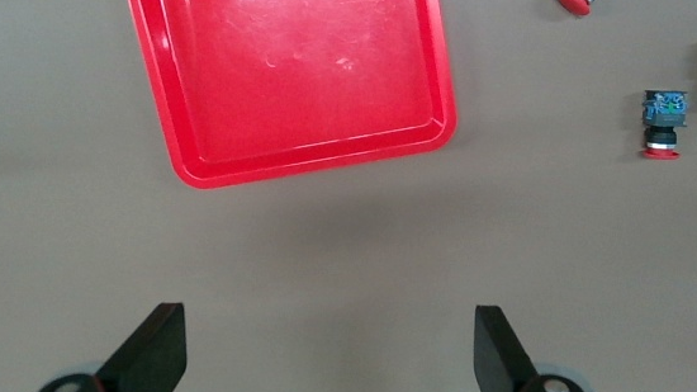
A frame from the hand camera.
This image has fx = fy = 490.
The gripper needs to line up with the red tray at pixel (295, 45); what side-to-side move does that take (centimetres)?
From here, 6.7 cm to the left.
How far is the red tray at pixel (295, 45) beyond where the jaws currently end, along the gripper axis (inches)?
It's 16.2 in.
